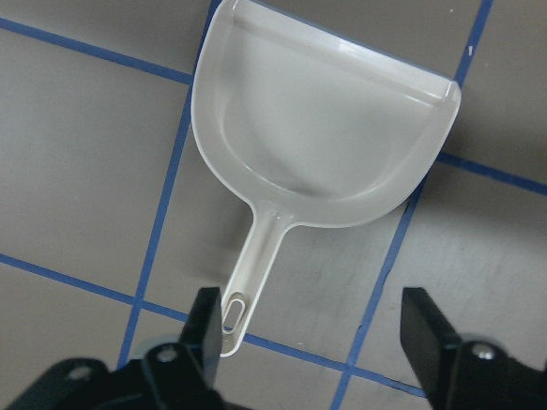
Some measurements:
Which sits in front relative to the camera, point (x=357, y=152) or point (x=311, y=385)?
=> point (x=357, y=152)
Which sits in front relative to the camera, point (x=218, y=245) or point (x=387, y=21)?
=> point (x=387, y=21)
How far is point (x=281, y=98) from me, looking through this camera (m)?
=> 0.414 metres
Can you measure point (x=500, y=85) to point (x=218, y=245) (m)?
=> 0.314 metres
What depth does the camera see point (x=500, y=85) at (m)?
=> 0.402 metres
